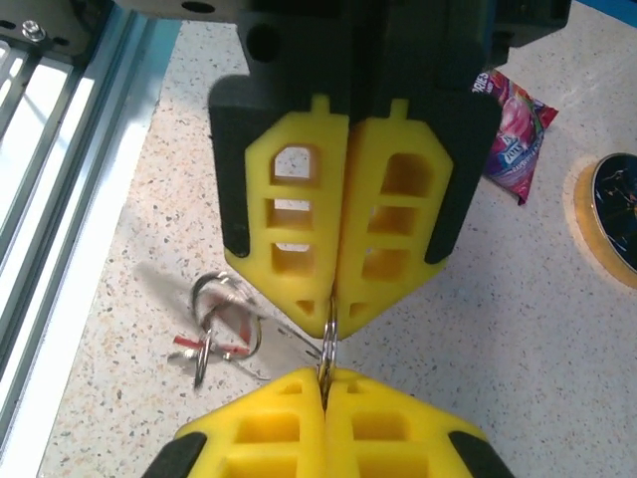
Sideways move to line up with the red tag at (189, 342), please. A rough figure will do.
Just about 9 cm to the left.
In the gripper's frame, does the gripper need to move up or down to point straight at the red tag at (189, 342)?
It's down.
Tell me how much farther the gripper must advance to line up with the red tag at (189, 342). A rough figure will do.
14 cm forward.
